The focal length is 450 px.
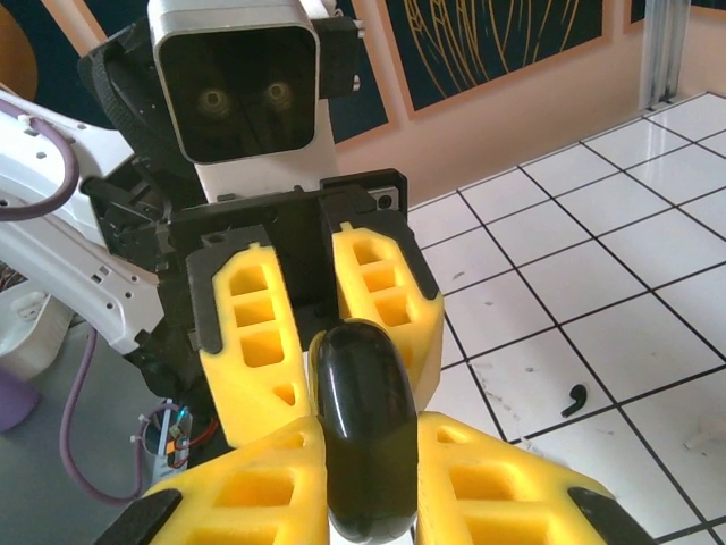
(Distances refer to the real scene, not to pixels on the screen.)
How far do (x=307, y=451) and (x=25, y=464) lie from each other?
2.236ft

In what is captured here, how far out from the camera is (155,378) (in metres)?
0.435

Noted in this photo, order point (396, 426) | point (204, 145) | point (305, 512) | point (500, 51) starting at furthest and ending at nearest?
point (500, 51), point (204, 145), point (396, 426), point (305, 512)

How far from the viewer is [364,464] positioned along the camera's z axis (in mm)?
80

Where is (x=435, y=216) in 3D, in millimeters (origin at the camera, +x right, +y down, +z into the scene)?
(108, -91, 668)

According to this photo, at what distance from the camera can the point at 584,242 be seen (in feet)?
1.745

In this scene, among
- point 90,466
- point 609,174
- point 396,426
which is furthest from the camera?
point 609,174

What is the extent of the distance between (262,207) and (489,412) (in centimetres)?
33.6

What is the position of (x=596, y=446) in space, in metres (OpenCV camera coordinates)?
(0.192, 0.139, 0.365)

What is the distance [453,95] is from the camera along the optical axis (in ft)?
2.264

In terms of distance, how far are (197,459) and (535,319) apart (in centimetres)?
38.9

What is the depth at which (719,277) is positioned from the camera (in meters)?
0.439

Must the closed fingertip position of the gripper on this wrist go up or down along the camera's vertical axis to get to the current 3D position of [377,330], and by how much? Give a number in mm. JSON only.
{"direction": "up", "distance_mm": 23}

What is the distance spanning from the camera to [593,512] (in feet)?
0.187

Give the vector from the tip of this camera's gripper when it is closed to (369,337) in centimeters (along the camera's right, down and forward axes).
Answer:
(-0.1, -2.2, 0.0)

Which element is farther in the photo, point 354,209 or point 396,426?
point 354,209

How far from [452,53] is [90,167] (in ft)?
1.811

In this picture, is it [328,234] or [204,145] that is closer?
[204,145]

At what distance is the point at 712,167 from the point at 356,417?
661 millimetres

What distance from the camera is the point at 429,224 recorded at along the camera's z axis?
65.9 cm

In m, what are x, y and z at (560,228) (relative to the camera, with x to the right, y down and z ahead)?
(0.250, -0.061, 0.562)

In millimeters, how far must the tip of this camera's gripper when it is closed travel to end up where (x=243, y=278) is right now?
64

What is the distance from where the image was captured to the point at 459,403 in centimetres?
43.4

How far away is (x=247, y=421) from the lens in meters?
0.109

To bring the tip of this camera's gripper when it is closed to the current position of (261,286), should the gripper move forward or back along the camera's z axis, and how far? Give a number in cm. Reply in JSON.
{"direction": "forward", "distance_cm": 4.2}

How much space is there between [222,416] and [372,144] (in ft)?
2.126

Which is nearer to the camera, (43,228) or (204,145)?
(204,145)
